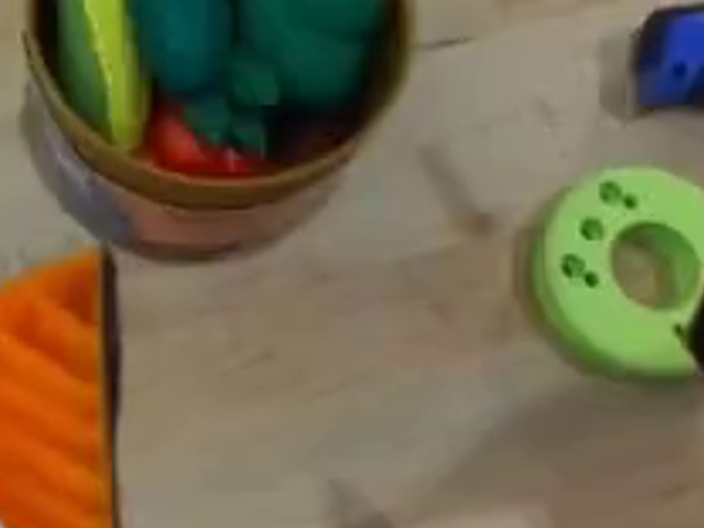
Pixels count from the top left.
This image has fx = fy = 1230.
1. Where along the depth axis is the surface at (627, 472), counting from the camera?
493 millimeters
2. What depth does the camera see the surface at (360, 357) at?
475 millimeters
3. I want the one farther from the camera, the surface at (184, 167) or the surface at (475, 45).
the surface at (475, 45)
4. How far away from the viewer does the surface at (110, 198) sit?
428 millimeters
5. Could you estimate how far the surface at (411, 89) is from the camera?
522 millimeters
6. How far is the surface at (411, 89) away from the surface at (475, 45)?
36 millimeters
7. Less than 800 millimeters between the lens and the surface at (553, 35)? Answer yes or no.
yes
